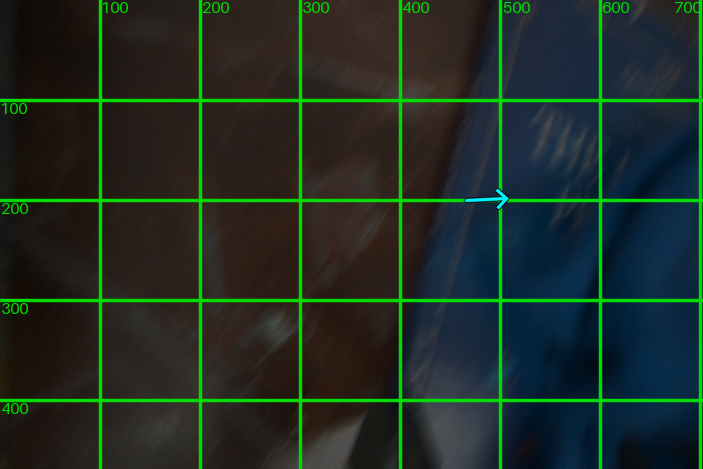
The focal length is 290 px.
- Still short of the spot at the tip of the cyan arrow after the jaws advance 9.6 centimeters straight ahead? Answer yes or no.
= no
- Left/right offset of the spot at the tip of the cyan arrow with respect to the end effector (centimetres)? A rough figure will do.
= 4 right
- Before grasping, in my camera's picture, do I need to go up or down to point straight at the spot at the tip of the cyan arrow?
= up
